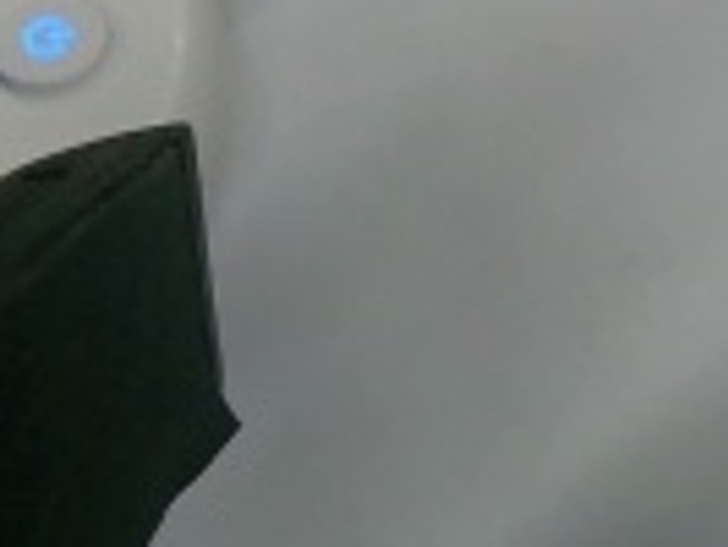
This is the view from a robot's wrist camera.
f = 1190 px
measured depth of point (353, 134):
20.3 cm
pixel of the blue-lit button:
(46, 41)
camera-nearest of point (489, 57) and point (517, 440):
Point (517, 440)
